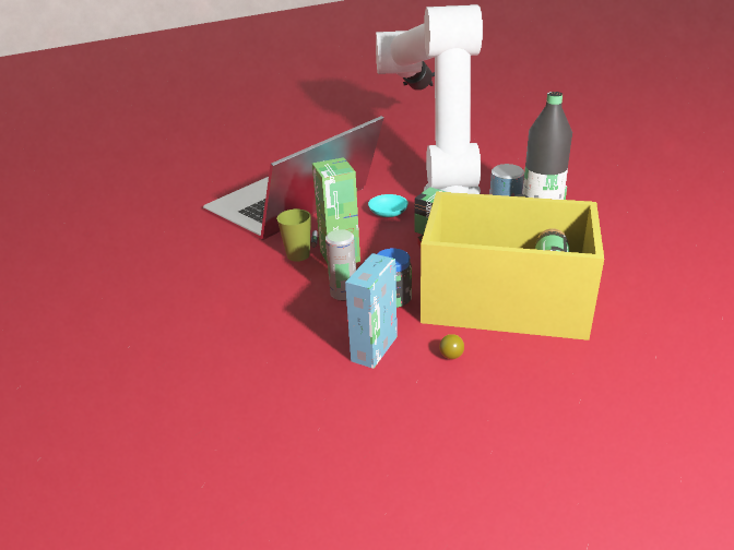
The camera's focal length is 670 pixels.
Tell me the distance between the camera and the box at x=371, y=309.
1.058 m
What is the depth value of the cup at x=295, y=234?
1.370 m
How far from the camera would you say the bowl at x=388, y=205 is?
1.599 m
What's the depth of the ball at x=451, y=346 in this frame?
1.110 m
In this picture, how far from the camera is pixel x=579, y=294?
1.115 m
